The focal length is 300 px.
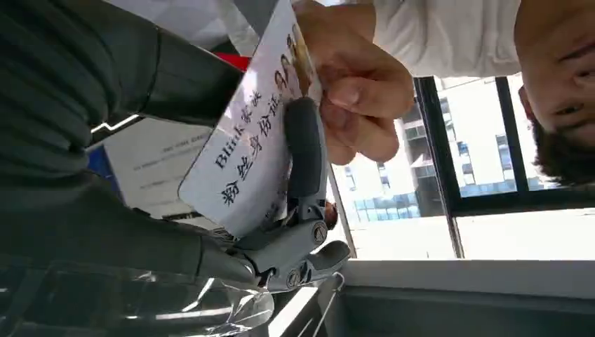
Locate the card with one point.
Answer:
(246, 155)

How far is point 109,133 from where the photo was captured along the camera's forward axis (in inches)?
180.72

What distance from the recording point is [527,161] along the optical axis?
301.4cm

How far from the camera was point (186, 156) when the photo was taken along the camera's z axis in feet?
12.427

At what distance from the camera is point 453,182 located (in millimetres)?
3441
